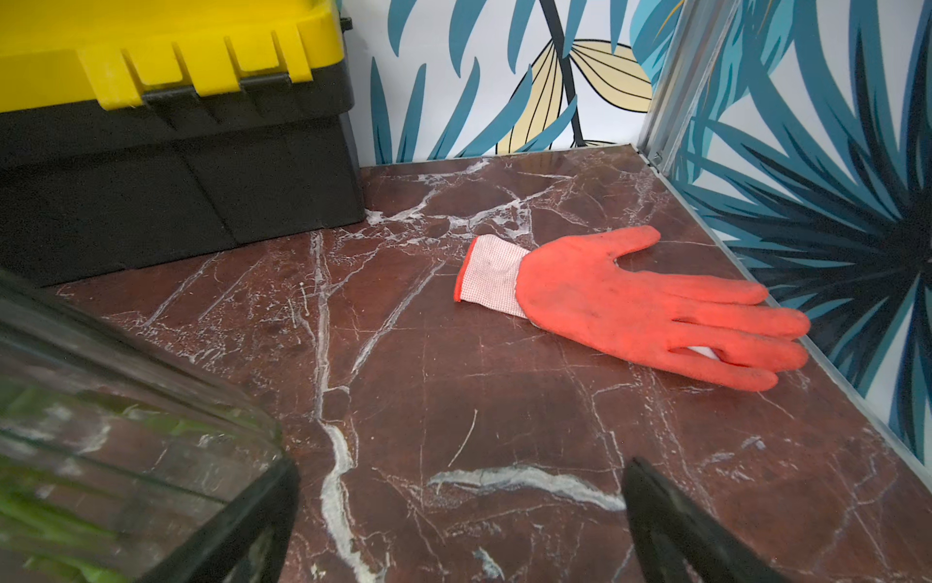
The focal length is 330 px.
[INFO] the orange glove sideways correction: right: 5.1 inches
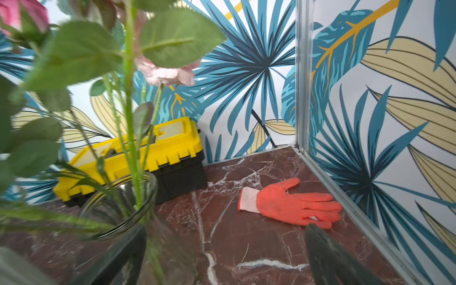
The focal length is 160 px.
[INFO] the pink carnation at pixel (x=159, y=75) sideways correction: left: 2.8 inches
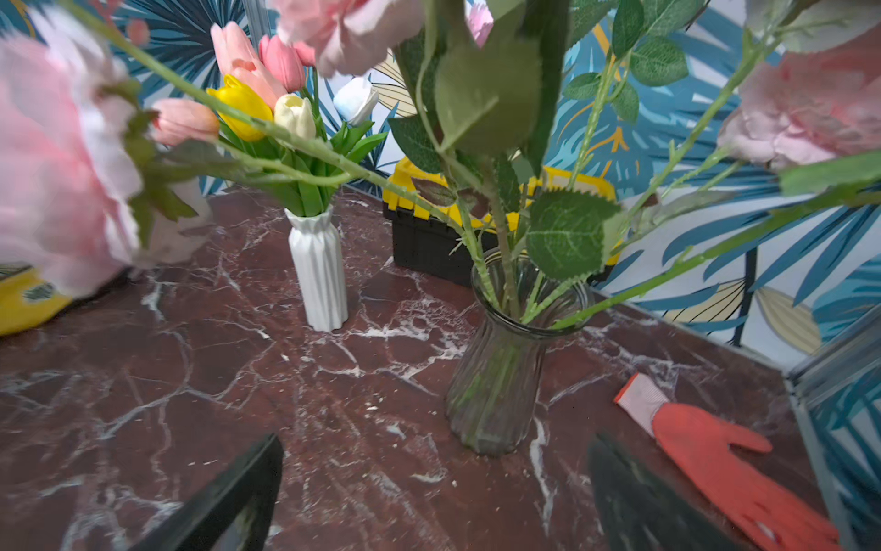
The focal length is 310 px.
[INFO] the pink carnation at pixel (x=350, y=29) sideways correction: left: 1.2 inches
